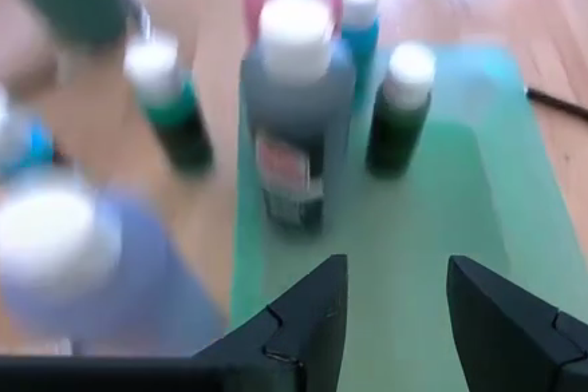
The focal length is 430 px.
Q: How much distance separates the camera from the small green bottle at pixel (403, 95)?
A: 24.6 centimetres.
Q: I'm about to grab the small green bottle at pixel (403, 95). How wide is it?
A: 3.2 centimetres.
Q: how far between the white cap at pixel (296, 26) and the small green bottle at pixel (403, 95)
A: 10.4 centimetres.
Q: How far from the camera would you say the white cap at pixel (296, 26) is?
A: 15.4 centimetres.
